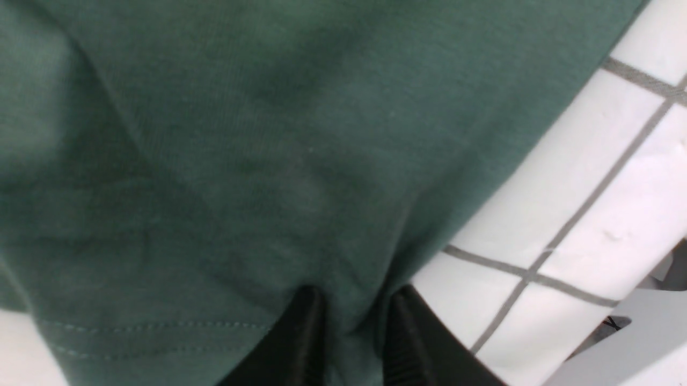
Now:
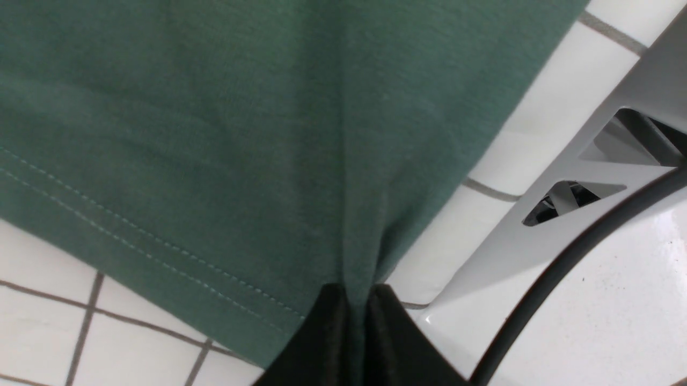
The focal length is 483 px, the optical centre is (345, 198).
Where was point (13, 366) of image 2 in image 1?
out of view
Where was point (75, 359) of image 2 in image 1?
out of view
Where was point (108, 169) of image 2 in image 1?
out of view
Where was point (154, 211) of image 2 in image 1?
out of view
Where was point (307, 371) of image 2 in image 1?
on the gripper
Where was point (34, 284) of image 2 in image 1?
out of view
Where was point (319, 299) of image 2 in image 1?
on the gripper
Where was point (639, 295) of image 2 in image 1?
out of view
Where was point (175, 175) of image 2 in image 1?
out of view
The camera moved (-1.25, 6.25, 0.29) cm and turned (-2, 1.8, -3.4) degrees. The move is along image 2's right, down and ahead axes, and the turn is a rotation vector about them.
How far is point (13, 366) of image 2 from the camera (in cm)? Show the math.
Match in image 1: out of view, so can't triangulate
Depth ≈ 17.5 cm
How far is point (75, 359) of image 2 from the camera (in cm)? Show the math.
Match in image 1: out of view, so can't triangulate
Depth ≈ 17.5 cm
